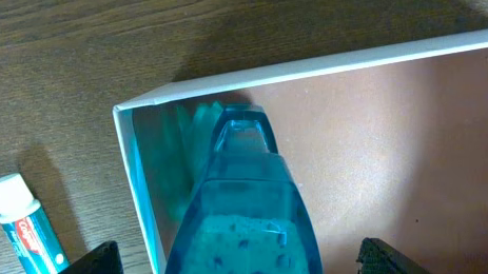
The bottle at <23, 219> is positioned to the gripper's left.
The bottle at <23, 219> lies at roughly 19.2 centimetres from the camera.
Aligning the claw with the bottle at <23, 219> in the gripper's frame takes 12.5 centimetres to the left and 5.4 centimetres down.
